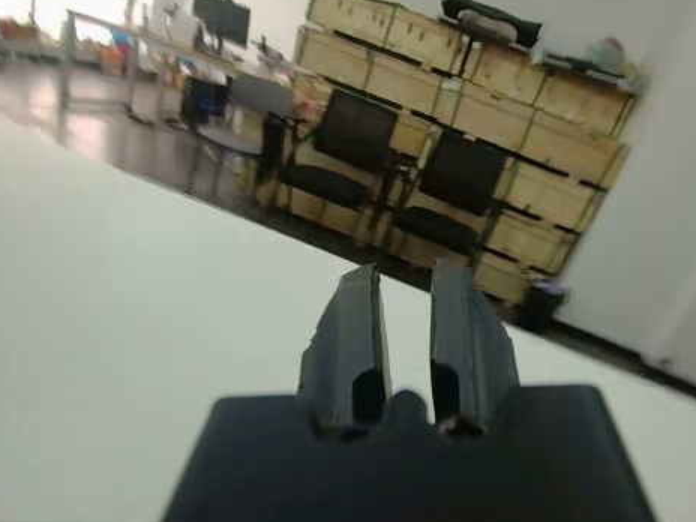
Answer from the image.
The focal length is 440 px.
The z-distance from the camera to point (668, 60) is 210.7 cm.
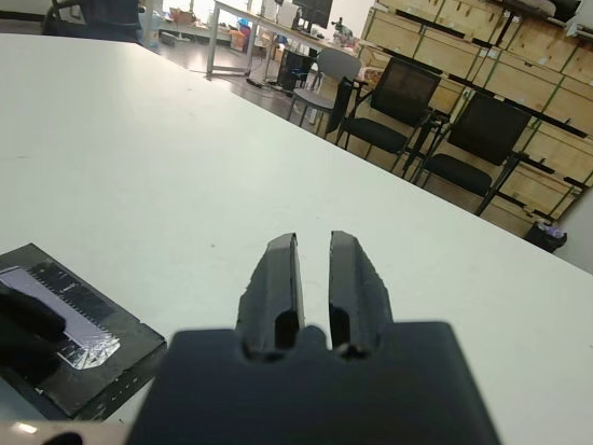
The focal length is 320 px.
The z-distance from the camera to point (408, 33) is 273.3 cm.
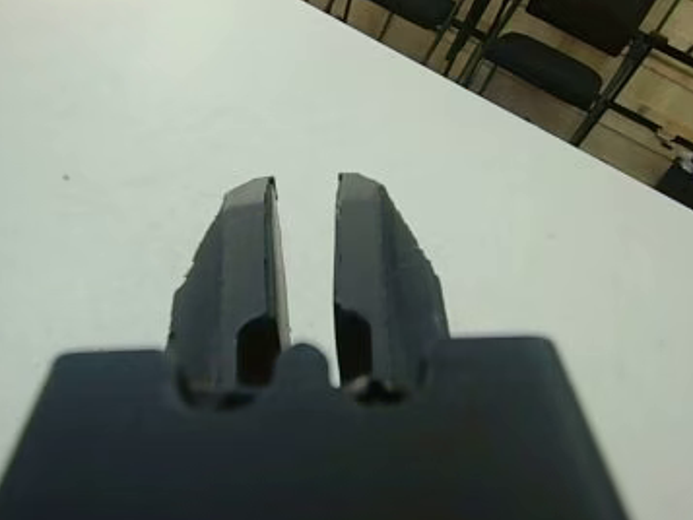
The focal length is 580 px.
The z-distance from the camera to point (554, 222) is 43.7 cm.
